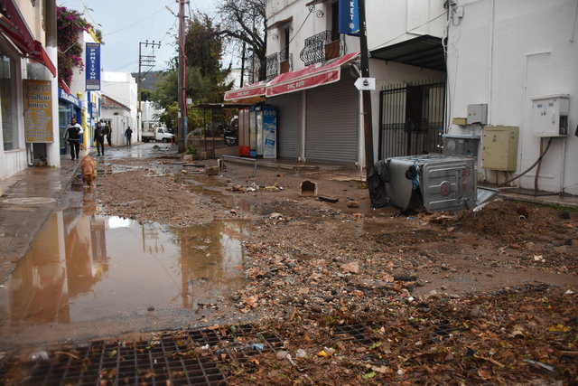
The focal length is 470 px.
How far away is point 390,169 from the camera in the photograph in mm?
8773

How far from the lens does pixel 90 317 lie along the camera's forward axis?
3.80 m

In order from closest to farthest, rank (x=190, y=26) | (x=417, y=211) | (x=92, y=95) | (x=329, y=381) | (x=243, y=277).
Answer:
(x=329, y=381)
(x=243, y=277)
(x=417, y=211)
(x=190, y=26)
(x=92, y=95)

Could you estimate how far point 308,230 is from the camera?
7156 millimetres

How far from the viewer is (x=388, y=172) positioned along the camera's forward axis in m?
8.82

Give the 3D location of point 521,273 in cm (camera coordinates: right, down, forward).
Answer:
(252, 87, 510)

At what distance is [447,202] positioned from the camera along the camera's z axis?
8.21 meters

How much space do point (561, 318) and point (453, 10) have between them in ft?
33.3

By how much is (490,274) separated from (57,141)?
50.1 feet

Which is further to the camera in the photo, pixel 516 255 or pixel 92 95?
pixel 92 95

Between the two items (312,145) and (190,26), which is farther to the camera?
(190,26)

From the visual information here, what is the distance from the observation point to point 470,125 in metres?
11.5

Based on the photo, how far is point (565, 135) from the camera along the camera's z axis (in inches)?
369

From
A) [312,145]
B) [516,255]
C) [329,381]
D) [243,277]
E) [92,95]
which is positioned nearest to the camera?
[329,381]

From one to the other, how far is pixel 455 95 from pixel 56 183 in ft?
34.1

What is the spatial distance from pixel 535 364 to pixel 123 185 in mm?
10955

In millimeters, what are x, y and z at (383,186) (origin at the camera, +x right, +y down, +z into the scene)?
(1820, -122, 9078)

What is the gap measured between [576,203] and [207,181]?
9.43 m

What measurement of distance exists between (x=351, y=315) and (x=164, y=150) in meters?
30.8

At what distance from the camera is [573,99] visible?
9352 millimetres

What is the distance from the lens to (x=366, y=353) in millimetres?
3199

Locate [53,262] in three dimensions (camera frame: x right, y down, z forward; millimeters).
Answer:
(-2673, 790, 5348)

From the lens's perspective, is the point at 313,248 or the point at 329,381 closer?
the point at 329,381
